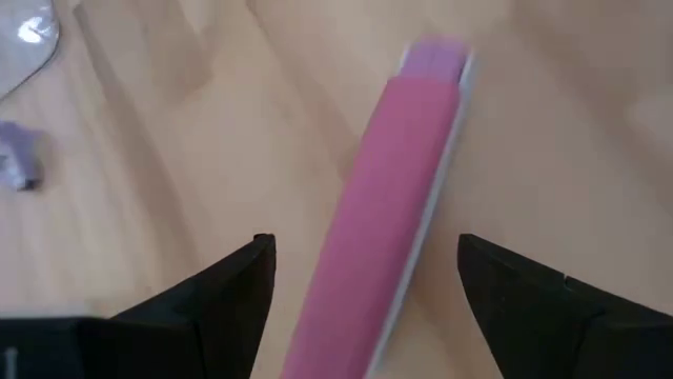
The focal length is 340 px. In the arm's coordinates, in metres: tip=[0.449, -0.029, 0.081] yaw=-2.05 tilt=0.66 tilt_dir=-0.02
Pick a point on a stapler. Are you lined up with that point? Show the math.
Stapler: pixel (389, 211)
Going straight down, the gripper lands at: (382, 254)
Gap right in the image ≈ 0.003 m
Gap up in the image ≈ 0.016 m
Image right, in the arm's axes = (cos(yaw), sin(yaw)) = (cos(-2.05), sin(-2.05)) = (-0.461, -0.887)
Image up, in the arm's axes = (-sin(yaw), cos(yaw)) = (0.887, -0.461)
Move = gap right · image right + gap up · image up = 0.003 · (-0.461, -0.887) + 0.016 · (0.887, -0.461) = (0.013, -0.010) m
Goal = tip + move = (0.449, -0.029) + (0.013, -0.010) = (0.462, -0.039) m
Length of the move = √(0.013² + (-0.010)²) = 0.016 m
Lined up (within 0.02 m)? 0.016 < 0.02, so yes
